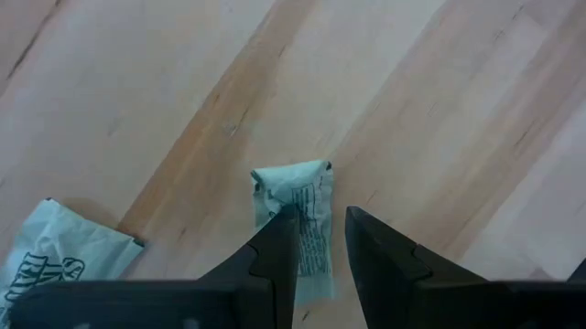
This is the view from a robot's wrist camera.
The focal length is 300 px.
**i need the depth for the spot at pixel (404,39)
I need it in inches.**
4.0 inches, roughly.

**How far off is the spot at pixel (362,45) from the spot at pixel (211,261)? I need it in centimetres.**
Straight line: 9.2 centimetres.

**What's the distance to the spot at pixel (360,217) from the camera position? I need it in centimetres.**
It's roughly 9.4 centimetres from the lens.

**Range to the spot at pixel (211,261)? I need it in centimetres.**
I'd estimate 10.6 centimetres.

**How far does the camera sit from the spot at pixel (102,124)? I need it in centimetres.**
I'd say 8.9 centimetres.

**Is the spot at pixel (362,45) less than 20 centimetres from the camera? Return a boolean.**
true

